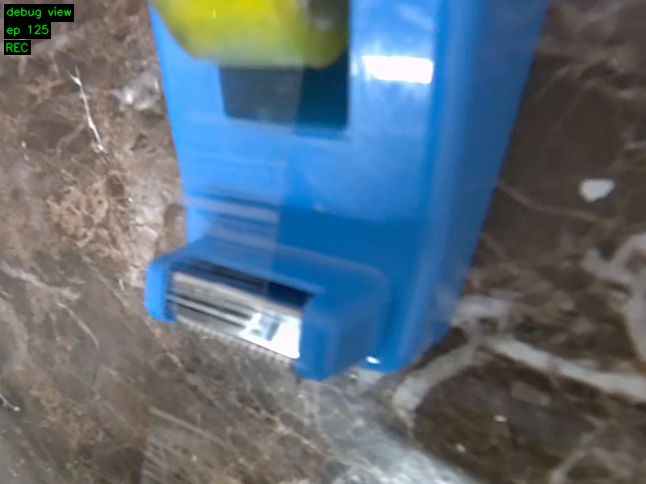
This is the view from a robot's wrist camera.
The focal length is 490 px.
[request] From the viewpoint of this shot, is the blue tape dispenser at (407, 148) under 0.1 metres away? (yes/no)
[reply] Yes.
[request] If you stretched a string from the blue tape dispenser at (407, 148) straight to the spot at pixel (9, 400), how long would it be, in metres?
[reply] About 0.193 metres.
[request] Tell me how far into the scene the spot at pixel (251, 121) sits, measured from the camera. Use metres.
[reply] About 0.084 metres.
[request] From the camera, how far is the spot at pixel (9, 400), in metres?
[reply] About 0.181 metres.
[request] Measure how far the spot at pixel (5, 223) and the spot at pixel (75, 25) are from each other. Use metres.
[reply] About 0.076 metres.
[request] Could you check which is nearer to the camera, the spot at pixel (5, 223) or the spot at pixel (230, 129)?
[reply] The spot at pixel (230, 129).
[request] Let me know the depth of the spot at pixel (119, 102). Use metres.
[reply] About 0.138 metres.
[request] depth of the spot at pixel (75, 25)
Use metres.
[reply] About 0.142 metres.
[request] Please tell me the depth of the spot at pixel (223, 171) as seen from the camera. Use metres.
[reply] About 0.089 metres.
